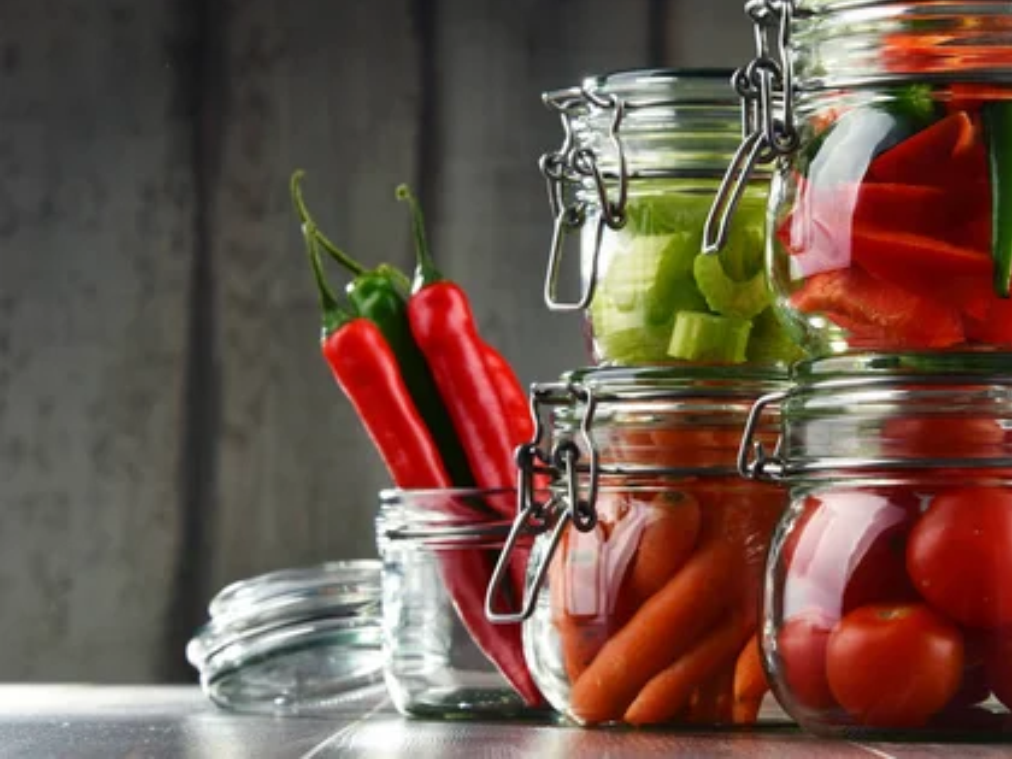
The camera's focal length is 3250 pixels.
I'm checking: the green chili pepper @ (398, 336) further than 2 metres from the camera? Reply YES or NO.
NO.
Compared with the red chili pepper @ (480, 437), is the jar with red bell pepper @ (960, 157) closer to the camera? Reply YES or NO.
YES.
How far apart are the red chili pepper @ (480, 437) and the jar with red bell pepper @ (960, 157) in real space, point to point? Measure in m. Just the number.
0.250
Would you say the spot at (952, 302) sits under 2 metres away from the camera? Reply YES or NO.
YES.
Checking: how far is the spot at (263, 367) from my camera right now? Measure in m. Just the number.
1.319
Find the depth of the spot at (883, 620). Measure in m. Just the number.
0.799
